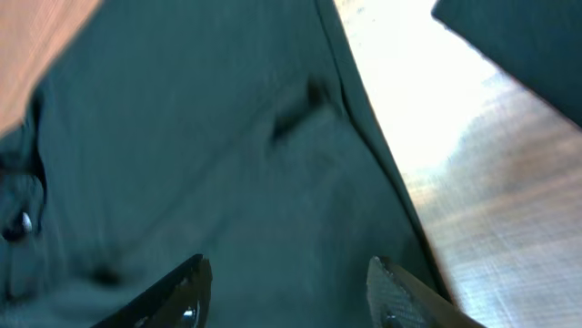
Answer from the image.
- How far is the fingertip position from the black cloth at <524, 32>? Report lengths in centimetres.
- About 12.7 cm.
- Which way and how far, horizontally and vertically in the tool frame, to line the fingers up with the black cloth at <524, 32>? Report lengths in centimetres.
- Right: 9.2 cm and up: 7.0 cm.
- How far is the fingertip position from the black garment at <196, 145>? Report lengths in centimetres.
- About 14.7 cm.
